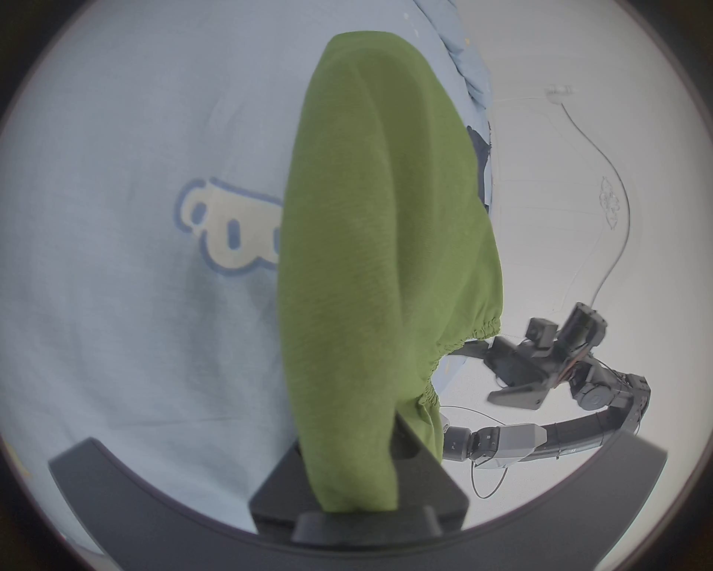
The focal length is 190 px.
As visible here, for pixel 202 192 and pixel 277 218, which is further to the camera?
pixel 277 218

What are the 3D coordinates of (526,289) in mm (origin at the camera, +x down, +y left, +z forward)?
(15, -679, 614)

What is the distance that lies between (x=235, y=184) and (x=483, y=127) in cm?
95.8

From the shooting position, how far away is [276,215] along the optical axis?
84 millimetres

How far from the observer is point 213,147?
0.182 feet

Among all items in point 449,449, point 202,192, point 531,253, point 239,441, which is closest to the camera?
point 202,192

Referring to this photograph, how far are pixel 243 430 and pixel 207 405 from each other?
27 mm

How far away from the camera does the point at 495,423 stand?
0.59 m

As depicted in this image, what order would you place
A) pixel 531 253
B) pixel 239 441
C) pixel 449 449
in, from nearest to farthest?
pixel 239 441, pixel 449 449, pixel 531 253

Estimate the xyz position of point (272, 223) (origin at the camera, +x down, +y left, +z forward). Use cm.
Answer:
(-2.9, 3.9, 8.2)

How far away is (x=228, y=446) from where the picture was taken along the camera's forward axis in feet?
0.24

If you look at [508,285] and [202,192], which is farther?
[508,285]

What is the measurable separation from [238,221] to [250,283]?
0.03 metres

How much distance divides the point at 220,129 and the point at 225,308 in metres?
0.08

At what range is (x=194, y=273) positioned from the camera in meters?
0.06

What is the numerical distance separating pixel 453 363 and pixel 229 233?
1.784 feet

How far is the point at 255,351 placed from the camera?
8.4 centimetres

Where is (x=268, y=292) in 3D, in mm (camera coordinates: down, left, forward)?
(3, 41, 86)

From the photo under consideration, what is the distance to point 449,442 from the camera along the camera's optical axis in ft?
1.09

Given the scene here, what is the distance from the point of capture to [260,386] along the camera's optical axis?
8.7 cm

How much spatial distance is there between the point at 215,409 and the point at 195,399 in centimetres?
1.1

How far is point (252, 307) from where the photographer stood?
82 millimetres

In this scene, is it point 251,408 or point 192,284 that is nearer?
point 192,284
